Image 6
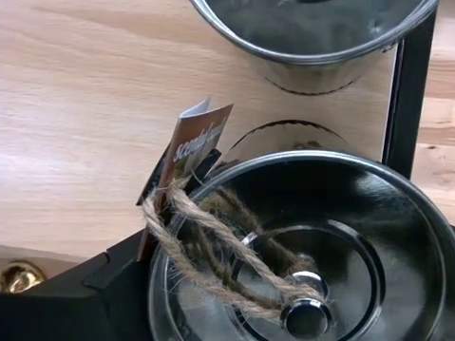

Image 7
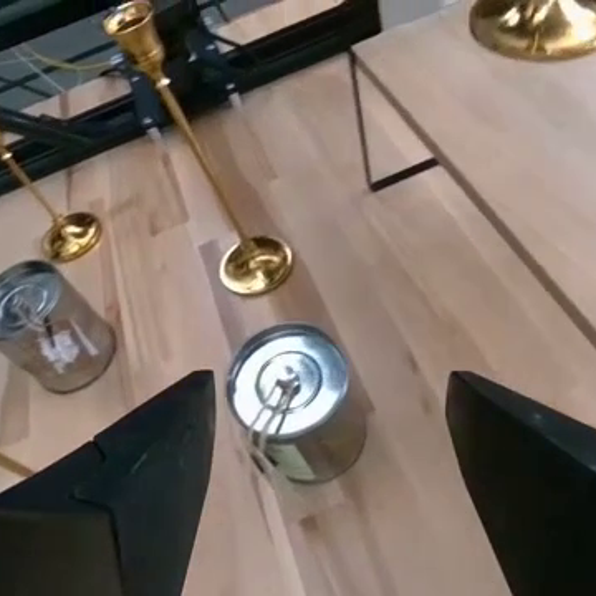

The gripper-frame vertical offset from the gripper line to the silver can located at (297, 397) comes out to eleven centimetres down.
